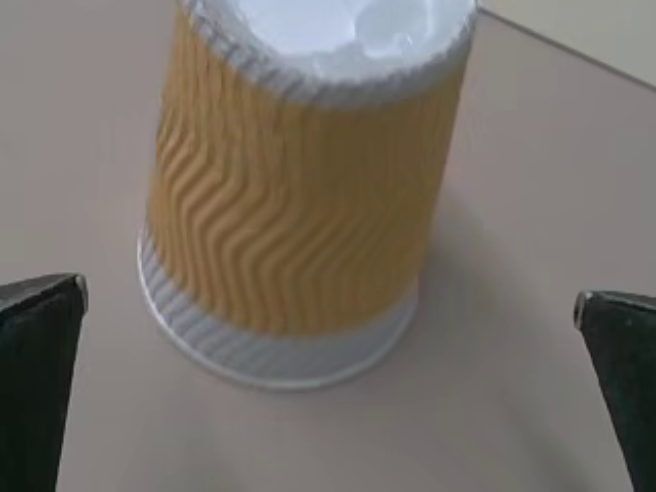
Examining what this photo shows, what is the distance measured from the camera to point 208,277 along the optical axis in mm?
170

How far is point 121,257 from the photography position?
209 mm

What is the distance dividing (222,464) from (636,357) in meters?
0.109

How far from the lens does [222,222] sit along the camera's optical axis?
0.159 m

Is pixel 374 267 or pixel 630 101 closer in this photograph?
pixel 374 267

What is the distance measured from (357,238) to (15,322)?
9.4cm

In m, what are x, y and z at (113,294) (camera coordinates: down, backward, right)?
(0.012, -0.202, -0.054)

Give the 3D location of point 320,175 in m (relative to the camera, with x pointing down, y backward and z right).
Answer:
(-0.013, -0.147, -0.001)

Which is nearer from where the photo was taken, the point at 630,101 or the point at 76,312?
the point at 76,312

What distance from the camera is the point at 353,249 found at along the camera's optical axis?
0.163m

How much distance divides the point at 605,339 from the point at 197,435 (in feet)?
0.353

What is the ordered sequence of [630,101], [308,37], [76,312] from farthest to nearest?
1. [630,101]
2. [308,37]
3. [76,312]

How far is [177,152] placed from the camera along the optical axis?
159 millimetres

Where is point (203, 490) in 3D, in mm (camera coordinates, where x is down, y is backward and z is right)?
(53, -174, -27)

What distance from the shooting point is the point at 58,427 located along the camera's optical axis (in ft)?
0.293

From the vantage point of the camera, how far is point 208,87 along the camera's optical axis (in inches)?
5.62

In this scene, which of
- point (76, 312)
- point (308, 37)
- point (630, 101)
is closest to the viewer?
point (76, 312)

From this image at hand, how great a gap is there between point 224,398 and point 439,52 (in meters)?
0.094

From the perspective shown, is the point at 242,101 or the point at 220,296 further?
the point at 220,296

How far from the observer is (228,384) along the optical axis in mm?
191

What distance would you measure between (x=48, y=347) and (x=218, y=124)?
2.71 inches

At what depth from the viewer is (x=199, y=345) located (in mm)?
188
